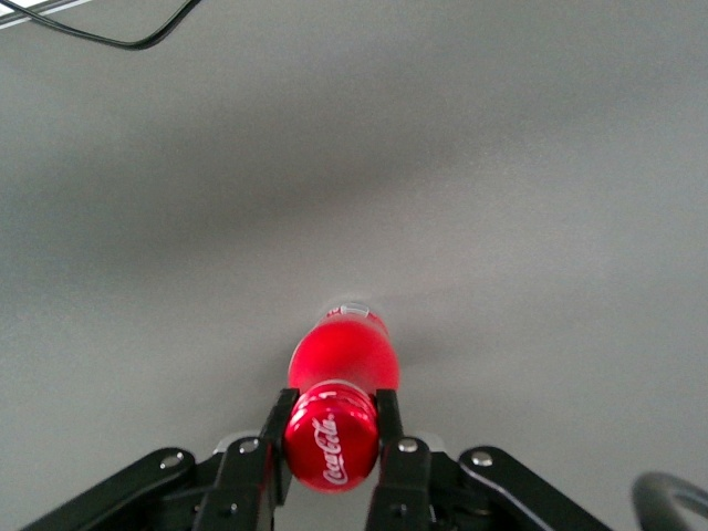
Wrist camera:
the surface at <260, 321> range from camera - 30.2 centimeters
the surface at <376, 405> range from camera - 14.2 centimeters
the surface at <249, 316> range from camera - 30.2 centimeters
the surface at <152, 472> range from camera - 9.8 centimeters
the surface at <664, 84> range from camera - 30.2 centimeters
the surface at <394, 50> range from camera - 30.4 centimeters
